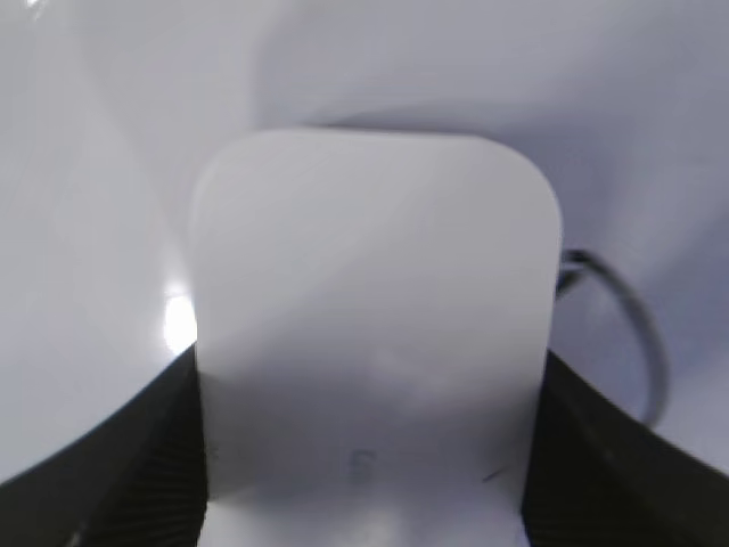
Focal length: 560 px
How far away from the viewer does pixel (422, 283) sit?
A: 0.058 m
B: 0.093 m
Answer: B
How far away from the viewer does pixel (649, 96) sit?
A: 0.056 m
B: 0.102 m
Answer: B
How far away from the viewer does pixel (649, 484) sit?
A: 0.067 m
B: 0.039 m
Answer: A
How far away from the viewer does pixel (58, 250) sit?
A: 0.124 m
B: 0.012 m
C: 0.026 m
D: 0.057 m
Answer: A
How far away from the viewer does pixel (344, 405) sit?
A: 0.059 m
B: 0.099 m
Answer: B
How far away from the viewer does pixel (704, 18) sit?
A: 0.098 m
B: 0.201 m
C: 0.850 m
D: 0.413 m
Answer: A
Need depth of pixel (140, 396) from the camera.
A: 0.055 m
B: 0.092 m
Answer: B
